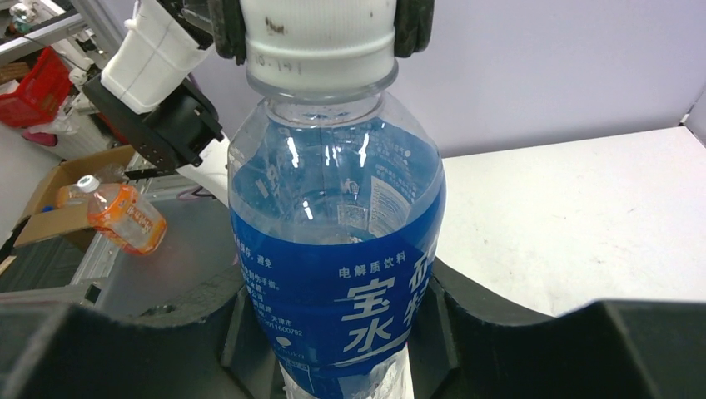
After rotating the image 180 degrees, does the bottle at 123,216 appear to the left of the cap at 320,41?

No.

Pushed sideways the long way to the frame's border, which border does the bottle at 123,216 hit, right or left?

Right.

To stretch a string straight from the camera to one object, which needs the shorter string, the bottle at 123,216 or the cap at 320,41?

The cap.

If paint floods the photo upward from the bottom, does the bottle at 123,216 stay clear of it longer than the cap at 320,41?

No.

